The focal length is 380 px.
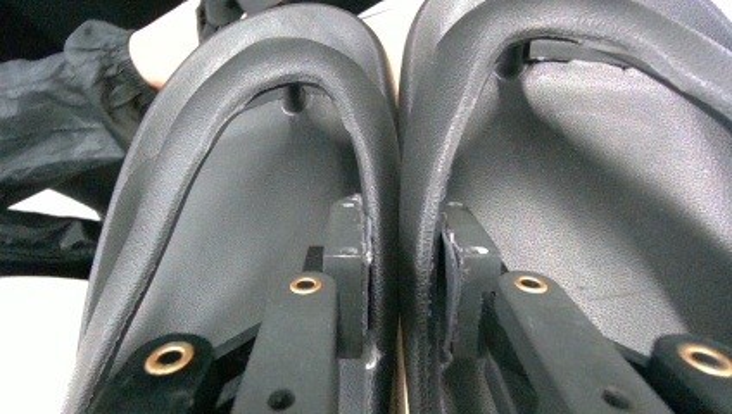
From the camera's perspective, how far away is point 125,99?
30.9 centimetres

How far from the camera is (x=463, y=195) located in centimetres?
12.2

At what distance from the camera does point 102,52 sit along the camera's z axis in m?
0.297
